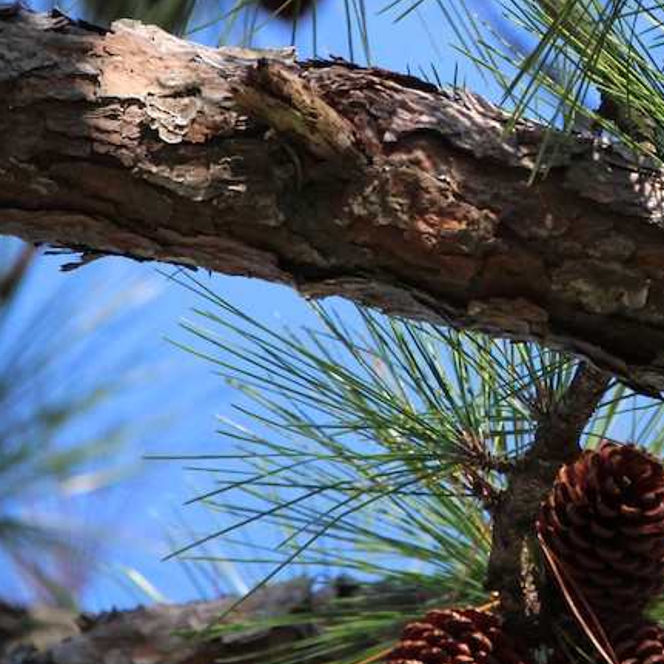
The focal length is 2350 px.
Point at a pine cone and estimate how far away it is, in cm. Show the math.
Position in the image: (612, 532)
Edge pixels: (603, 624), (620, 444)
Apparent span = √((620 − 603)² + (624 − 444)²) = 181 px
Actual span ≈ 8.6 cm
Distance = focal length × actual span ÷ apparent span = 2350 × 8.6 ÷ 181 = 111.7 cm
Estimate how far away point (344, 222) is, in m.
1.02
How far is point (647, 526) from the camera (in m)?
1.11
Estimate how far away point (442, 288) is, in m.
1.03
